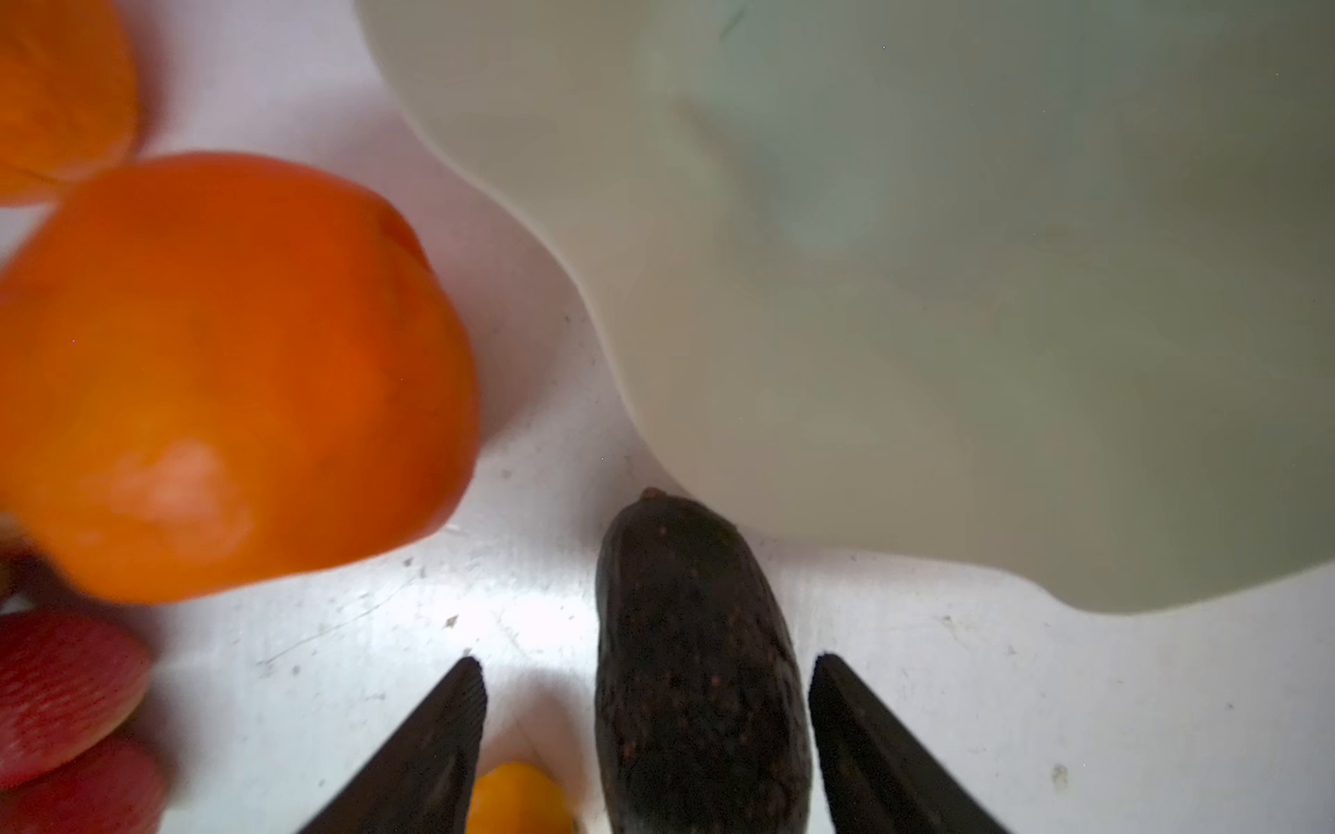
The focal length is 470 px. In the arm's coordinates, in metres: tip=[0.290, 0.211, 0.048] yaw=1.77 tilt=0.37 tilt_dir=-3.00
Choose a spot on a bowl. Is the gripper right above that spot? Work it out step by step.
Bowl: pixel (943, 247)
Where the gripper would land: (636, 682)
Gap right in the picture ≈ 0.082 m
Gap up in the picture ≈ 0.088 m
Picture right, in the arm's axes = (cos(yaw), sin(yaw)) = (cos(1.77), sin(1.77)) = (-0.198, 0.980)
Picture up, in the arm's axes = (-sin(yaw), cos(yaw)) = (-0.980, -0.198)
Move = gap right * picture right + gap up * picture up = 0.082 * (-0.198, 0.980) + 0.088 * (-0.980, -0.198) = (-0.102, 0.063) m
Target = tip + move = (0.290, 0.211) + (-0.102, 0.063) = (0.188, 0.274) m
Distance to move = sqrt((-0.102)^2 + 0.063^2) = 0.120 m
Lined up (within 0.02 m)? 0.120 >= 0.02, so no
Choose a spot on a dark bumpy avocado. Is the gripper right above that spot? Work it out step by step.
Dark bumpy avocado: pixel (701, 710)
Where the gripper would land: (636, 682)
Gap right in the picture ≈ 0.010 m
Gap up in the picture ≈ 0.007 m (measured in the arm's xy plane; from this camera angle, the point appears below the landing spot)
Picture right, in the arm's axes = (cos(yaw), sin(yaw)) = (cos(1.77), sin(1.77)) = (-0.198, 0.980)
Picture up, in the arm's axes = (-sin(yaw), cos(yaw)) = (-0.980, -0.198)
Move = gap right * picture right + gap up * picture up = 0.010 * (-0.198, 0.980) + 0.007 * (-0.980, -0.198) = (-0.009, 0.008) m
Target = tip + move = (0.290, 0.211) + (-0.009, 0.008) = (0.281, 0.219) m
Distance to move = sqrt((-0.009)^2 + 0.008^2) = 0.012 m
Lined up (within 0.02 m)? 0.012 < 0.02, so yes
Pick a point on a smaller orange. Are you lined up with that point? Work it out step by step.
Smaller orange: pixel (516, 797)
Where the gripper would land: (636, 682)
Gap right in the picture ≈ -0.031 m
Gap up in the picture ≈ -0.048 m
Picture right, in the arm's axes = (cos(yaw), sin(yaw)) = (cos(1.77), sin(1.77)) = (-0.198, 0.980)
Picture up, in the arm's axes = (-sin(yaw), cos(yaw)) = (-0.980, -0.198)
Move = gap right * picture right + gap up * picture up = -0.031 * (-0.198, 0.980) + (-0.048) * (-0.980, -0.198) = (0.053, -0.021) m
Target = tip + move = (0.290, 0.211) + (0.053, -0.021) = (0.343, 0.190) m
Distance to move = sqrt(0.053^2 + (-0.021)^2) = 0.057 m
Lined up (within 0.02 m)? 0.057 >= 0.02, so no
